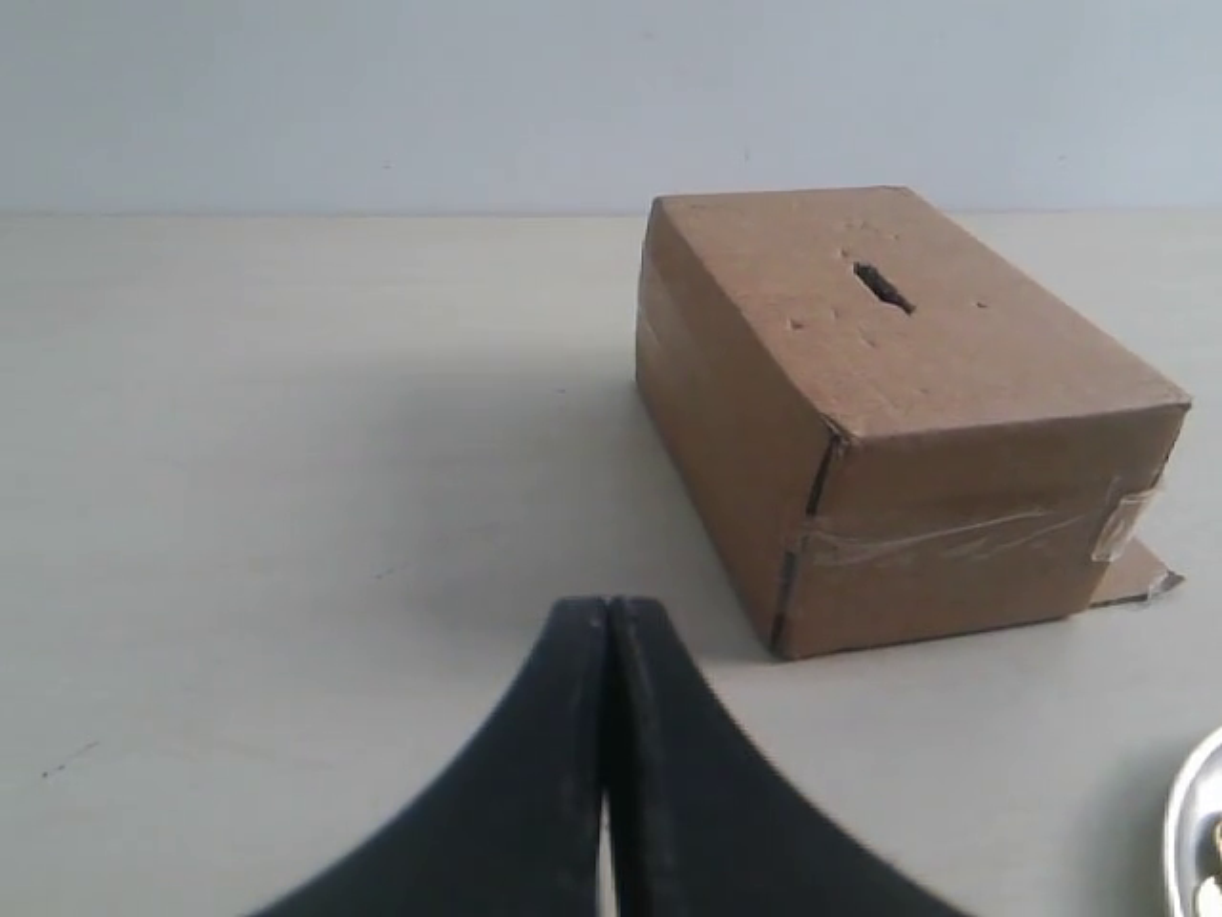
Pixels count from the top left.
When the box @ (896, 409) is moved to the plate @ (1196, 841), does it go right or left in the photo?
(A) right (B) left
(A)
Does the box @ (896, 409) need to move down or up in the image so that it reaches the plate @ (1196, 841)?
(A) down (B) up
(A)
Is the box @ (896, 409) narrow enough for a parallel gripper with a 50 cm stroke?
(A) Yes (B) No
(A)
